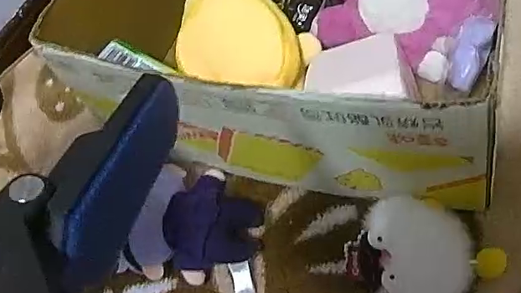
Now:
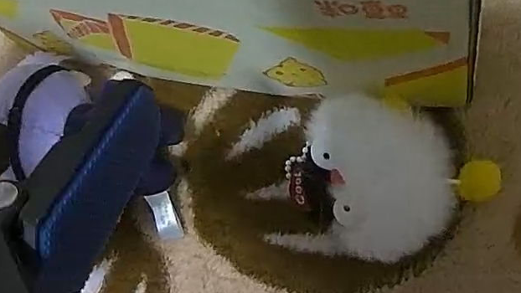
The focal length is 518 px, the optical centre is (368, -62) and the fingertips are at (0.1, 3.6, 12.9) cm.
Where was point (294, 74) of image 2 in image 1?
[358, 180]
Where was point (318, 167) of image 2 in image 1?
[372, 247]
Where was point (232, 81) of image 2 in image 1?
[306, 183]
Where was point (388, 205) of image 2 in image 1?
[423, 275]
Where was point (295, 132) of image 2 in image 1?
[352, 224]
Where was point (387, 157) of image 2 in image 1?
[425, 241]
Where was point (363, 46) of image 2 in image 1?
[413, 163]
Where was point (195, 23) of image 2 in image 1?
[293, 140]
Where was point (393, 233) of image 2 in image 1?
out of view
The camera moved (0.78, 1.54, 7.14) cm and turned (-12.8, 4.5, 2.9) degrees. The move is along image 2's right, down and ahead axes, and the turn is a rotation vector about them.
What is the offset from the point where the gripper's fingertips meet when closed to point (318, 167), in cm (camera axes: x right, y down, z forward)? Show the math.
Same point in image 1: (372, 247)
Lens distortion: too large to triangulate
Estimated depth ≈ 17.1 cm
Right of the camera ≈ -1.8 cm
Down from the camera ≈ 8.1 cm
From the fingertips = (right, down, depth) - fingertips = (-1.8, 8.1, 17.1) - (0.1, 3.6, 12.9) = (-1.9, 4.5, 4.2) cm
If I closed now, would that point be between the fingertips? no
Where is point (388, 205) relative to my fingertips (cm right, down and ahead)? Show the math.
Same point in image 1: (423, 275)
Lens distortion: too large to triangulate
Estimated depth ≈ 15.6 cm
Right of the camera ≈ 0.6 cm
Down from the camera ≈ 8.9 cm
From the fingertips = (right, down, depth) - fingertips = (0.6, 8.9, 15.6) - (0.1, 3.6, 12.9) = (0.5, 5.3, 2.7) cm
If I closed now, would that point be between the fingertips? no
